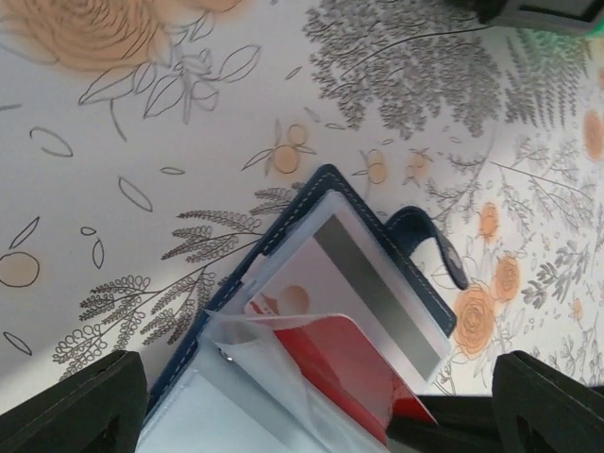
**Question:** Going by the picture alone, is the card holder located at (410, 226) up or down from the red credit card? One word. Answer in JSON.
**Answer:** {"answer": "up"}

**Question:** Toward which side of the image, left or right, must the card holder located at (410, 226) move to be horizontally centred? Answer in JSON.
**Answer:** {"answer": "left"}

**Question:** Is advancing the gripper 4 cm enough to take its fingertips past the red credit card? Answer in JSON.
**Answer:** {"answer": true}

**Question:** The red credit card is staying where it is; to get the card holder located at (410, 226) there, must it go farther from the camera or closer to it? Answer in JSON.
**Answer:** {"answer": "closer"}

